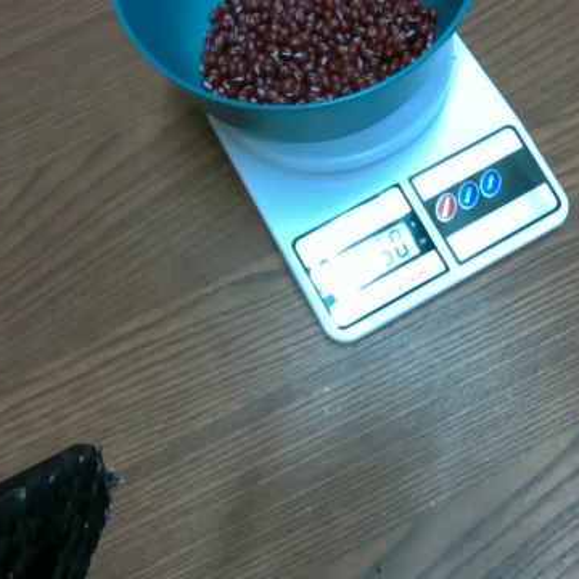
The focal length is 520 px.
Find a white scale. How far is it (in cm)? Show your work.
Position in the image: (401, 203)
Opposite edges: (273, 234), (509, 106)
Span in the image = √((509 − 273)² + (234 − 106)²) = 268 px
True span ≈ 15.1 cm
Distance = focal length × true span / span in the image = 520 × 15.1 / 268 = 29.3 cm
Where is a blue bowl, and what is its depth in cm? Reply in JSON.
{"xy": [164, 24], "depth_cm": 25.7}
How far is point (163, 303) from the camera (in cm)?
29.8
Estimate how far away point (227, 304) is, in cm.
29.6
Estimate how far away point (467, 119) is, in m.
0.293
